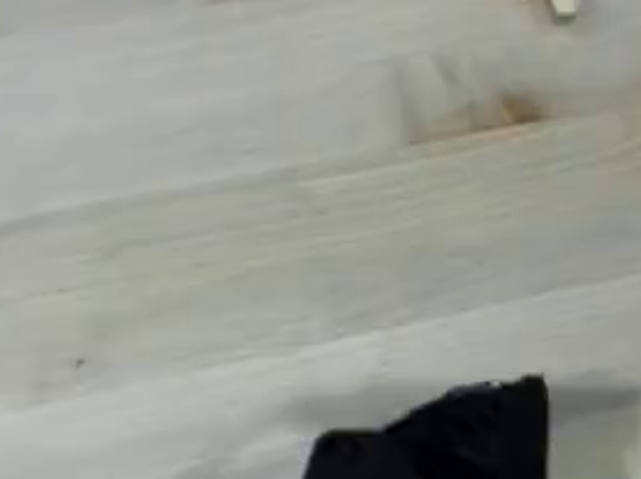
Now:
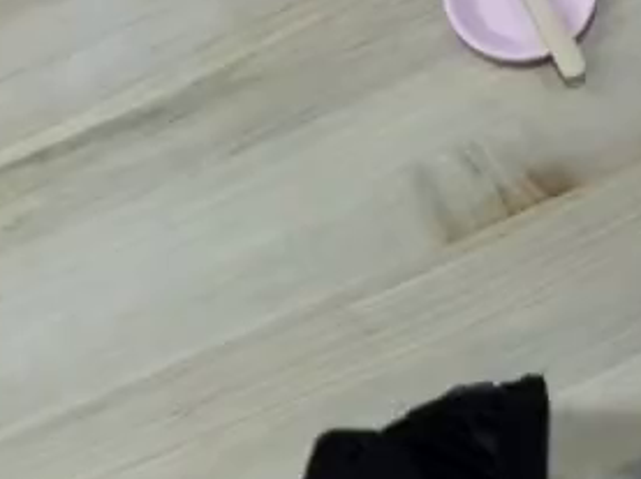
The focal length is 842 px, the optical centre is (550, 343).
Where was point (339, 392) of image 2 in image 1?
[274, 264]
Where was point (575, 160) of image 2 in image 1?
[546, 94]
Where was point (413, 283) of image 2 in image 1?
[369, 174]
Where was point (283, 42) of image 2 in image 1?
out of view
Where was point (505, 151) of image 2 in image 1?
[483, 69]
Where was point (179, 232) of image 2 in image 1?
[137, 69]
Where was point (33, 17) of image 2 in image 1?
out of view
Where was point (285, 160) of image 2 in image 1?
[262, 24]
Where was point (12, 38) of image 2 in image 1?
out of view
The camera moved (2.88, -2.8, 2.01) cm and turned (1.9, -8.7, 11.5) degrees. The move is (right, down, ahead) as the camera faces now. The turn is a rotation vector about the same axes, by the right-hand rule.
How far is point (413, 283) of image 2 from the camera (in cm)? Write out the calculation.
Match in image 1: (369, 174)
Lens distortion: small
With the camera's turn undone = (369, 174) rotated by (-1.9, 8.7, -11.5) degrees = (473, 232)
Disparity in x = 473 - 413 = 60 px
Pixels from centre = 473 - 550 = -77 px
Depth = (focal length * move right - pixels from centre * move ahead) / disparity = (842 * 2.88 - (-77) * 2.01) / 60 = (2424.96 - (-154.77)) / 60 = 2579.73 / 60 = 43.0 cm
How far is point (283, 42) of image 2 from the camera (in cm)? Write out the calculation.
Match in image 1: out of view, so can't triangulate
Estimated depth ~ 44.9 cm
